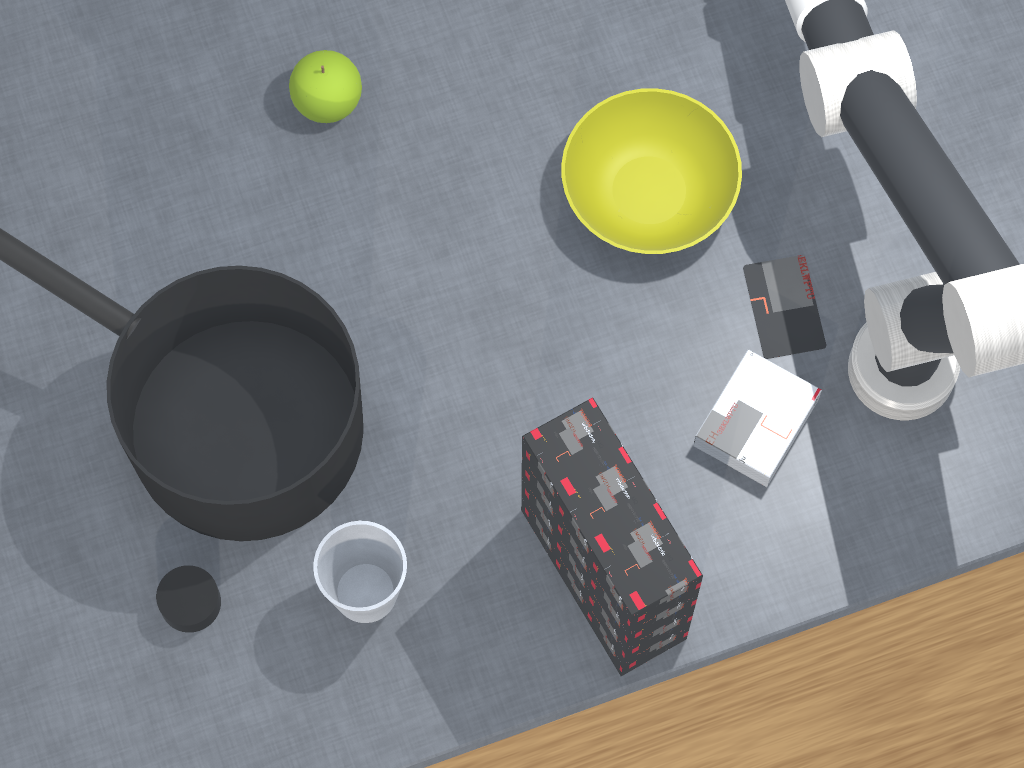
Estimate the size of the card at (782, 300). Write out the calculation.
Physical span ≈ 8.5 cm
Opposite edges: (773, 260), (795, 353)
Span in the image = √((795 − 773)² + (353 − 260)²) = 96 px
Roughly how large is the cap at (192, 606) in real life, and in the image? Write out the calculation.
Physical span ≈ 5.4 cm
Opposite edges: (174, 569), (203, 628)
Span in the image = √((203 − 174)² + (628 − 569)²) = 66 px
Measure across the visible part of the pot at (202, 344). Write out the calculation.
Physical span ≈ 18.2 cm
Opposite edges: (108, 404), (301, 282)
Span in the image = √((301 − 108)² + (404 − 282)²) = 228 px
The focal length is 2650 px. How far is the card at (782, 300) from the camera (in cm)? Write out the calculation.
Distance from the camera = focal length × physical span / span in the image = 2650 × 8.5 / 96 = 234.6 cm
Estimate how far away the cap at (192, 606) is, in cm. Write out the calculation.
Distance from the camera = focal length × physical span / span in the image = 2650 × 5.4 / 66 = 216.8 cm
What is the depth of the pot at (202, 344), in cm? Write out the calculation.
Distance from the camera = focal length × physical span / span in the image = 2650 × 18.2 / 228 = 211.5 cm
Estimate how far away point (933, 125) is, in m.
2.29
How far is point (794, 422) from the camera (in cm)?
217.4
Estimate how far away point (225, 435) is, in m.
2.19
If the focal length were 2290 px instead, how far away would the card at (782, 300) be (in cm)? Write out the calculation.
Distance from the camera = focal length × physical span / span in the image = 2290 × 8.5 / 96 = 202.8 cm
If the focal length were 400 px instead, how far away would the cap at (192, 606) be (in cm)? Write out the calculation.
Distance from the camera = focal length × physical span / span in the image = 400 × 5.4 / 66 = 32.7 cm
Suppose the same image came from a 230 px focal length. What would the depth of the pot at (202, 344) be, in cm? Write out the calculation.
Distance from the camera = focal length × physical span / span in the image = 230 × 18.2 / 228 = 18.4 cm
